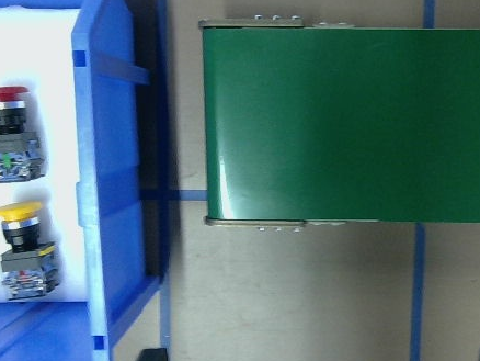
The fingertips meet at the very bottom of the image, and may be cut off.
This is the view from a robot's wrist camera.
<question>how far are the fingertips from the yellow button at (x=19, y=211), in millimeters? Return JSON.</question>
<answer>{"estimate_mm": 349}</answer>
